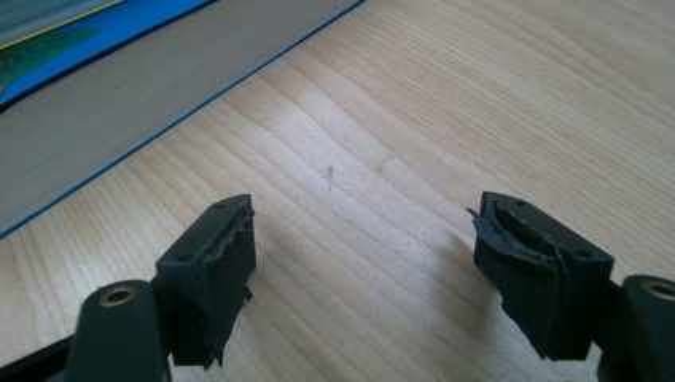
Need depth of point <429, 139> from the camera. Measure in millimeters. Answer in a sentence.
Point <429, 139> appears at a camera distance of 129 mm.
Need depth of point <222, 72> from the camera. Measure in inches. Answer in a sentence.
Looking through the camera, point <222, 72> is about 5.3 in away.
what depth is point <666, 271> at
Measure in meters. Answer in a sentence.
The distance between the lens and point <666, 271> is 0.104 m.
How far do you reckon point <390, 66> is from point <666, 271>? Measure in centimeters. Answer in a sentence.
The 3D distance between point <390, 66> and point <666, 271> comes to 11.8 cm.
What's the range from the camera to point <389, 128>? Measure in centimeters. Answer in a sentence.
In camera coordinates, point <389, 128> has a depth of 13.1 cm.
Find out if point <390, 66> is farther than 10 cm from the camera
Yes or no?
Yes
